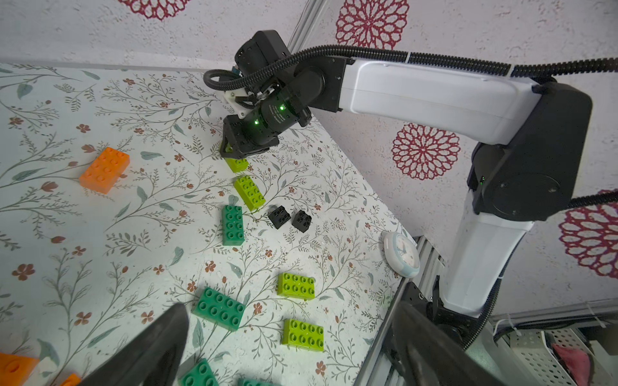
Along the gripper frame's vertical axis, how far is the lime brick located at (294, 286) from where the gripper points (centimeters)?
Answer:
21.2 cm down.
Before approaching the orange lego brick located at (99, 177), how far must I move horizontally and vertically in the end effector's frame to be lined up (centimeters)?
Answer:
27.4 cm to the left, 3.4 cm down.
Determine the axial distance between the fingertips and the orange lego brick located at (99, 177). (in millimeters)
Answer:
219 mm.
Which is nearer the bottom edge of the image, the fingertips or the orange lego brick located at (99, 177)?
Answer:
The fingertips.
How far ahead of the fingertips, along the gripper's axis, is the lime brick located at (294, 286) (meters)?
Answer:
0.196 m.
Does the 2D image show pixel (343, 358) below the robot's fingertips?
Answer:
Yes.
